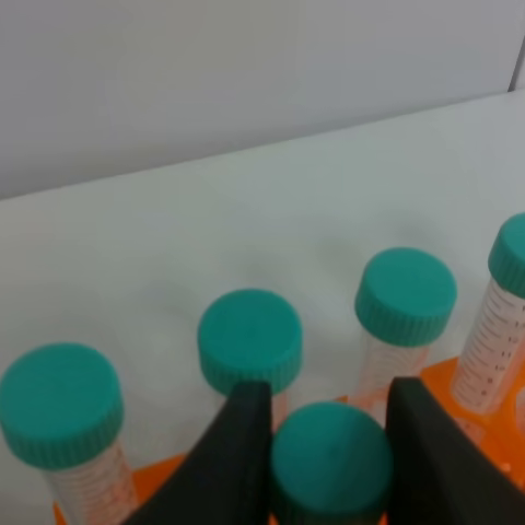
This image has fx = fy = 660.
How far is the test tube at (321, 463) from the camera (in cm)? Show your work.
Physical size ≈ 1.9 cm
Edges: (270, 463), (392, 463)
Size in the image = 392 - 270 = 122 px
Depth = focal length · physical size / size in the image = 660 · 1.9 / 122 = 10.3 cm
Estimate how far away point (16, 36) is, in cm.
27.0
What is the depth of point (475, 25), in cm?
36.9
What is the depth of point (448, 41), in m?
0.369
